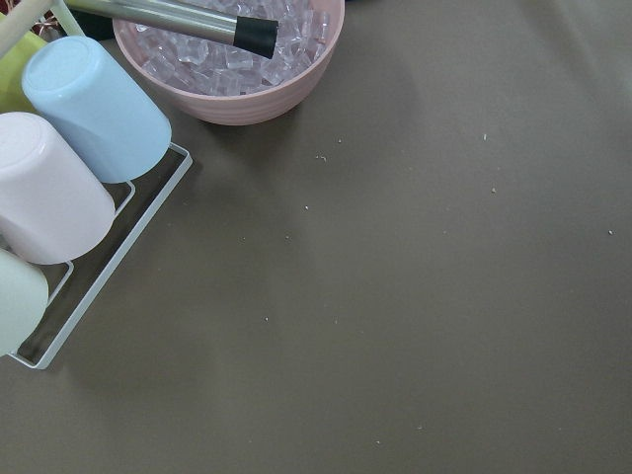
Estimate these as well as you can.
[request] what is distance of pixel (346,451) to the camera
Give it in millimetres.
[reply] 360mm.
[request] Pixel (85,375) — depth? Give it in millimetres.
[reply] 375mm.
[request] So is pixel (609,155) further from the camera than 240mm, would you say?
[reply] Yes.
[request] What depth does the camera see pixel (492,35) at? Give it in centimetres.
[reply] 50.7cm.
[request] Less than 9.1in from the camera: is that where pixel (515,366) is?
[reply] No.
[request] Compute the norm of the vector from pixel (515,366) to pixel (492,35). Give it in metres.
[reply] 0.356m.
